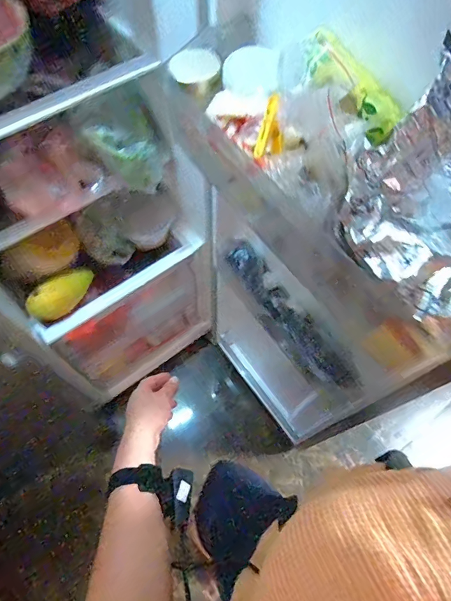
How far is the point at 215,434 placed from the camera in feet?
4.61

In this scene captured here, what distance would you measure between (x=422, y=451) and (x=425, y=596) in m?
1.32

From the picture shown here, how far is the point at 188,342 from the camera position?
1354 millimetres

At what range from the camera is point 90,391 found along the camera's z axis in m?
1.02

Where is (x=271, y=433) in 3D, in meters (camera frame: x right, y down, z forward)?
(0.160, 0.469, 1.376)

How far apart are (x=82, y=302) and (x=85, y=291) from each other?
0.03 m

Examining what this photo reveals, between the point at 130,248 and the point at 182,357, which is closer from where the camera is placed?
the point at 130,248

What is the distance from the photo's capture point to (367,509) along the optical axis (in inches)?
10.29

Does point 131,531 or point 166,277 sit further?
point 166,277

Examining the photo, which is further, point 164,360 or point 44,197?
point 164,360

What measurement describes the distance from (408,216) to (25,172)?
64.4 centimetres

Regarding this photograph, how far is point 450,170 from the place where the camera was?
297 mm

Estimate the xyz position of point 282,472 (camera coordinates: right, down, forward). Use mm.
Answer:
(195, 586, 1336)

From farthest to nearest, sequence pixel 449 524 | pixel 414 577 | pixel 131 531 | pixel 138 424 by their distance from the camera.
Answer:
pixel 138 424 → pixel 131 531 → pixel 449 524 → pixel 414 577

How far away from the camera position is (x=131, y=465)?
476 mm

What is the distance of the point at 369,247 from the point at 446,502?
0.613ft

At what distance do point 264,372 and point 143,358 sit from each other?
40.4 cm

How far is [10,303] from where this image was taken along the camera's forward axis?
791 mm

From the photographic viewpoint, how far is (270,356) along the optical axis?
4.144ft

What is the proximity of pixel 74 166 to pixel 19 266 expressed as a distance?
0.778 feet

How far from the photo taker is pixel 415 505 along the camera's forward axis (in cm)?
25.7

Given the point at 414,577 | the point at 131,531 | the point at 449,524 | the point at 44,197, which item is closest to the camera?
the point at 414,577

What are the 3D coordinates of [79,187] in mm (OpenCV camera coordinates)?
(-280, -218, 754)
